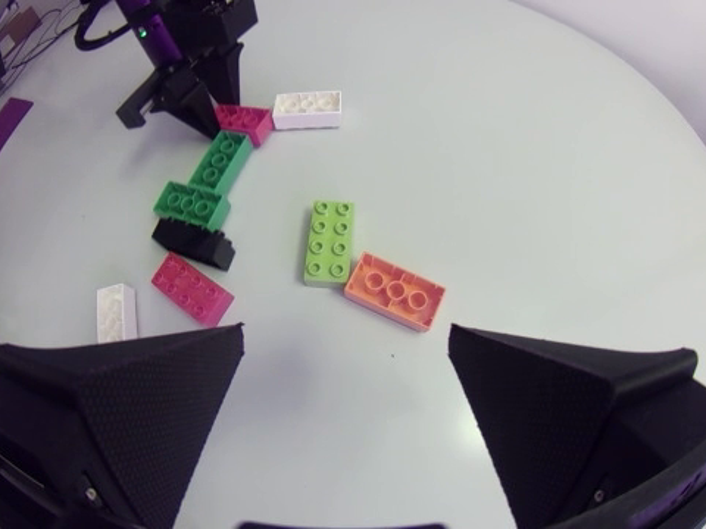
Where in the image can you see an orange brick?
(394,288)

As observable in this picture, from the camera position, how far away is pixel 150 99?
0.662 feet

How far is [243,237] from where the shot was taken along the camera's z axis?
26.1 cm

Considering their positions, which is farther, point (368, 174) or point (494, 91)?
point (494, 91)

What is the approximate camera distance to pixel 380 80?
0.32 metres

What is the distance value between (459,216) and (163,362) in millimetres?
246

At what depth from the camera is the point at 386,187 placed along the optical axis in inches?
10.80

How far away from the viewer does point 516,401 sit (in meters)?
0.07

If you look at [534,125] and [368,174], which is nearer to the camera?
[368,174]

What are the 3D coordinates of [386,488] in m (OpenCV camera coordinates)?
(0.023, 0.158, 0.196)

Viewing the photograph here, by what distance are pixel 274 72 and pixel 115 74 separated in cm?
29.6

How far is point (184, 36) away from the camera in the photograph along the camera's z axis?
180mm

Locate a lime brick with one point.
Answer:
[331, 240]

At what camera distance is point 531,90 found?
0.32m

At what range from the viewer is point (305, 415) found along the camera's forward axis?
0.708ft

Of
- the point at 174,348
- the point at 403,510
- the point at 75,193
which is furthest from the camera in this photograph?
the point at 75,193

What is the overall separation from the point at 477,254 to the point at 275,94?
0.26m

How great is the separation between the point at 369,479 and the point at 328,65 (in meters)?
0.40

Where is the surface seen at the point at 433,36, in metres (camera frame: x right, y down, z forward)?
(0.106, -0.298, 0.356)
